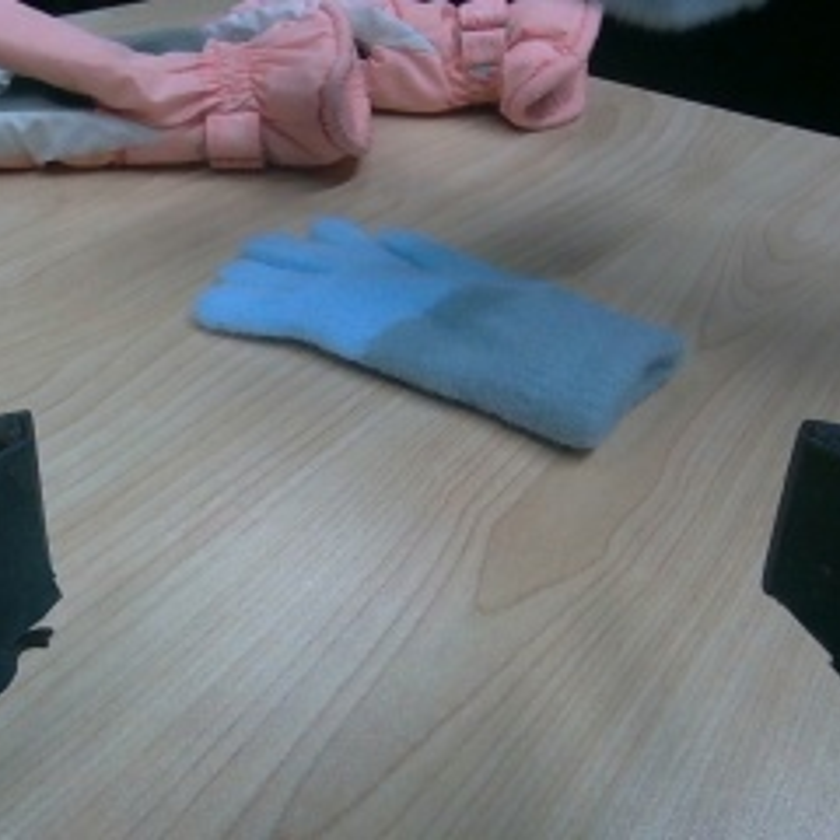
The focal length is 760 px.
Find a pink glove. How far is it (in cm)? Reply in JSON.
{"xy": [250, 103], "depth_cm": 29.6}
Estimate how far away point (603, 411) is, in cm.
18.5
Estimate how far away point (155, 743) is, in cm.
12.9
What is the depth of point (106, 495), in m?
0.173
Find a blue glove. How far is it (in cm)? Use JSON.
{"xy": [477, 334], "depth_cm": 20.6}
